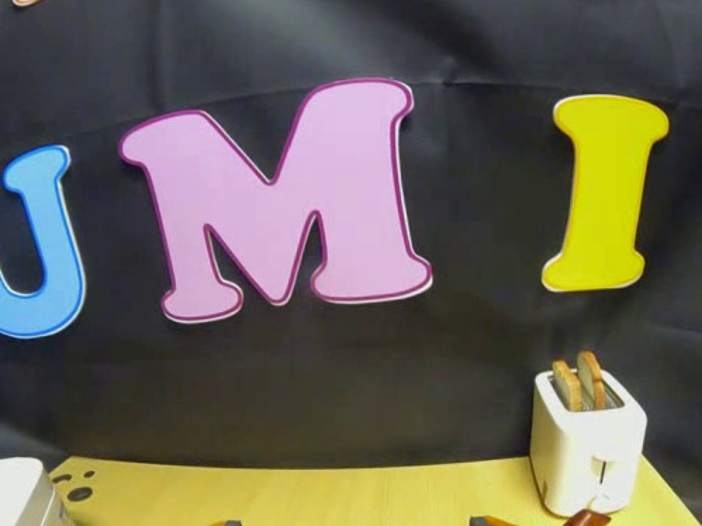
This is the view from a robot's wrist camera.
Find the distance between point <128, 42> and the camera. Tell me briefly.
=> Measured from the camera, point <128, 42> is 48.1 centimetres away.
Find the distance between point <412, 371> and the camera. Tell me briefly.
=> Measured from the camera, point <412, 371> is 61.4 centimetres away.
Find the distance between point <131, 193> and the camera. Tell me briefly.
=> Measured from the camera, point <131, 193> is 53.0 centimetres away.
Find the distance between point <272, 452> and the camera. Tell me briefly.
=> Measured from the camera, point <272, 452> is 68.0 centimetres away.
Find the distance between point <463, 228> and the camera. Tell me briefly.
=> Measured from the camera, point <463, 228> is 54.8 centimetres away.
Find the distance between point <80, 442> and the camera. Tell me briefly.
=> Measured from the camera, point <80, 442> is 69.6 centimetres away.
